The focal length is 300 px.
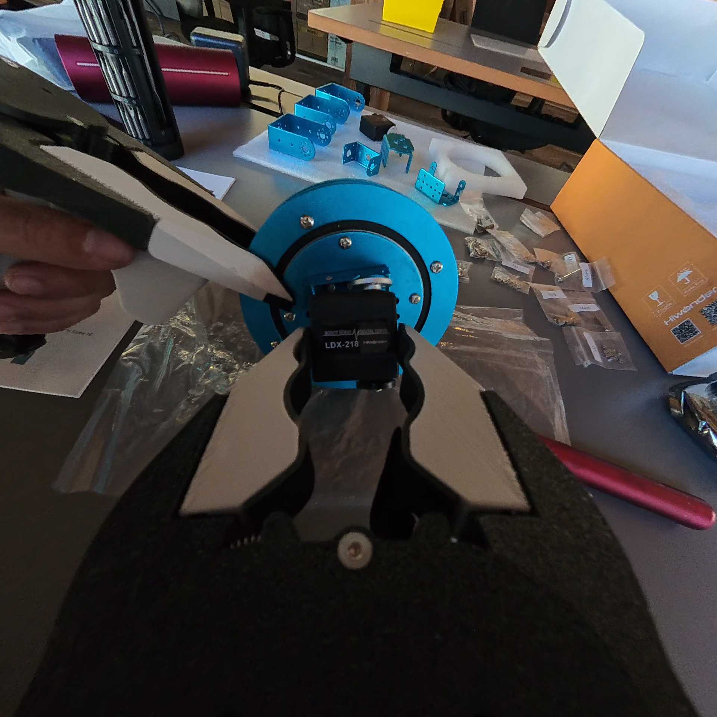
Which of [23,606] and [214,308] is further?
[214,308]

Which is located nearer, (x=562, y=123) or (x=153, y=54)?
(x=153, y=54)

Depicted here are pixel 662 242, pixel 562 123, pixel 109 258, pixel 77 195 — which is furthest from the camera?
pixel 562 123

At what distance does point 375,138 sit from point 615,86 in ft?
0.96

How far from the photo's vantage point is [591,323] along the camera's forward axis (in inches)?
11.60

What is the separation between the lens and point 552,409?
0.754 feet

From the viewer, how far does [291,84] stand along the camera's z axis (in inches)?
21.87

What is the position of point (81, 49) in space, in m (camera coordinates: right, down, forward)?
(-0.327, -0.364, 0.355)

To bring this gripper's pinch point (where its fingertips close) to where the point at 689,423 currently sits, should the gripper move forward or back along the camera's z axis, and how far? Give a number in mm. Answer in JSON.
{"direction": "forward", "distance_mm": 77}

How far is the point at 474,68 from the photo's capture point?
0.90m

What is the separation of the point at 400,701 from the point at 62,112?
0.21 m

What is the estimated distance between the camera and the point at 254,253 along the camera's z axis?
0.482 ft

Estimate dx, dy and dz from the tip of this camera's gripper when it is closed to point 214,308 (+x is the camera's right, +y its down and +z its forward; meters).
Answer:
(-0.112, -0.024, 0.084)

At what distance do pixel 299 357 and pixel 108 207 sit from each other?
87 millimetres

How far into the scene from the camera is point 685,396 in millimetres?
232

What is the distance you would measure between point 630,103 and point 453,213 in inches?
12.90

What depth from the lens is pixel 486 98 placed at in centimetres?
100.5

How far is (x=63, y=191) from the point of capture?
0.10 metres

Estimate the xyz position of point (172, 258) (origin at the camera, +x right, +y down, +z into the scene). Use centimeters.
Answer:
(-7.7, -4.1, 12.4)

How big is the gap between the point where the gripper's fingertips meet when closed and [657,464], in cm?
24.4

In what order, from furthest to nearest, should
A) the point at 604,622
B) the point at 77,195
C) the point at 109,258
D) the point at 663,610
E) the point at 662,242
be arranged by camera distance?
the point at 662,242, the point at 663,610, the point at 109,258, the point at 77,195, the point at 604,622

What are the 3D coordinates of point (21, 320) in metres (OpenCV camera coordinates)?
(-0.168, -0.019, 0.150)

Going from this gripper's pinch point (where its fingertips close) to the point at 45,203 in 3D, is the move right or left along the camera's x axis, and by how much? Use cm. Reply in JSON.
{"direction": "left", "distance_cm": 12.1}

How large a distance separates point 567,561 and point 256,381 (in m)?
0.09

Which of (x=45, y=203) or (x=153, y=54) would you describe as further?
(x=153, y=54)

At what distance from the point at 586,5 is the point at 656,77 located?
22.9 cm

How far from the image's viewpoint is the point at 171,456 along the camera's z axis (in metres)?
0.07
